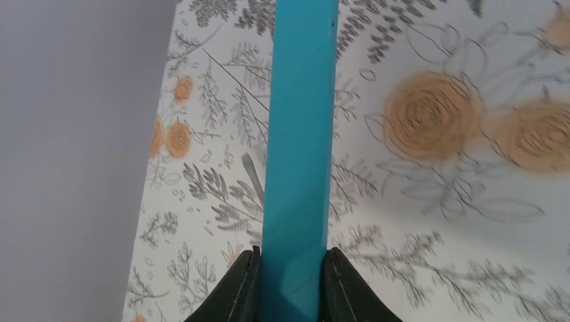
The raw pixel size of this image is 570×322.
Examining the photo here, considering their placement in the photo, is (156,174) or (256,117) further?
(156,174)

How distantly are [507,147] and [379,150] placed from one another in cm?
5.0

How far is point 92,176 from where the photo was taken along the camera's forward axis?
0.863 ft

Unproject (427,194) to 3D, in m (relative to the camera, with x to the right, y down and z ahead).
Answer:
(0.063, 0.015, 0.129)

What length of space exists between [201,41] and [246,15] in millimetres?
44

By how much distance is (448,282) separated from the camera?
0.123 meters

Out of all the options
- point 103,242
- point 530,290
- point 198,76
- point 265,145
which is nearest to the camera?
point 530,290

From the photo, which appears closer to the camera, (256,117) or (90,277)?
(256,117)

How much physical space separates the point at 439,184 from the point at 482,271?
0.038m

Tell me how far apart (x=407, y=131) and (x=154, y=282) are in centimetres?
22.5

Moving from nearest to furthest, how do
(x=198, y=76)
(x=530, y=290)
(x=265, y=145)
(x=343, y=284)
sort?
(x=343, y=284) < (x=530, y=290) < (x=265, y=145) < (x=198, y=76)

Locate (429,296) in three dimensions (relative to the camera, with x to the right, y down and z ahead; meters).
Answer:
(0.063, 0.060, 0.127)

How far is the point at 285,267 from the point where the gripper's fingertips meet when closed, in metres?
0.011

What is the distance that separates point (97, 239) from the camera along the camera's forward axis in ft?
0.921

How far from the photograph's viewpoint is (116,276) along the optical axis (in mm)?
284

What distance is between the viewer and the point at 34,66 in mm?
213

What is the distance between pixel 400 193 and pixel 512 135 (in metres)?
0.049

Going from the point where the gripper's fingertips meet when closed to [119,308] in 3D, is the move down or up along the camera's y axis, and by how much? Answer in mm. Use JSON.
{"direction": "down", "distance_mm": 108}

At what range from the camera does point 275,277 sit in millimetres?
85

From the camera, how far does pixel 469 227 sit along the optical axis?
12.0 centimetres

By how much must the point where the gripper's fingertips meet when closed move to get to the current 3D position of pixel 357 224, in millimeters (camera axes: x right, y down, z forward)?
(34, -2, 51)

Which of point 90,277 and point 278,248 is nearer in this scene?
point 278,248

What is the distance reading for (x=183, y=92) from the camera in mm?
223

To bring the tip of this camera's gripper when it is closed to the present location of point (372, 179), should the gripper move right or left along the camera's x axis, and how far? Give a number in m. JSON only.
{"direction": "right", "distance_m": 0.040}

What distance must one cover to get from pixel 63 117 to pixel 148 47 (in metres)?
0.090

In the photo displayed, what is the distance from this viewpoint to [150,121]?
0.813 feet

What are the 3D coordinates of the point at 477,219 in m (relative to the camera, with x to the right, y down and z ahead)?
(0.079, 0.024, 0.118)
